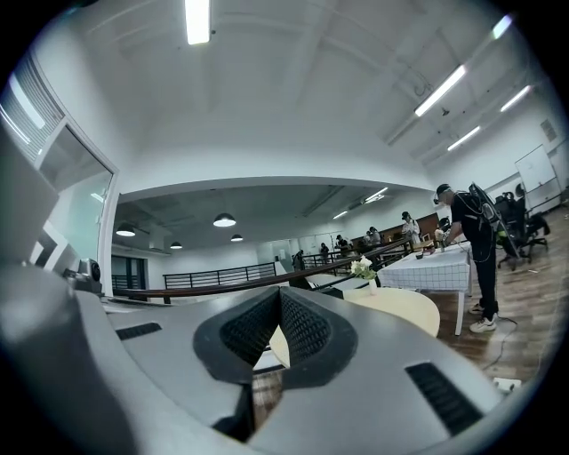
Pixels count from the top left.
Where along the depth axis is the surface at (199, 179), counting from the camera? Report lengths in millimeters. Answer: 1323
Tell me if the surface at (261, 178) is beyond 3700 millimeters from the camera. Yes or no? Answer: no
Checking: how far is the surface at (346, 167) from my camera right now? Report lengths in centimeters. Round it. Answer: 198
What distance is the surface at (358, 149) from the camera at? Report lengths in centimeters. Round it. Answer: 228
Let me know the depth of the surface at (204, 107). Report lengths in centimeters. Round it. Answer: 155
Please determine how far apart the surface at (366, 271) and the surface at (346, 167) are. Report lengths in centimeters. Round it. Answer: 172
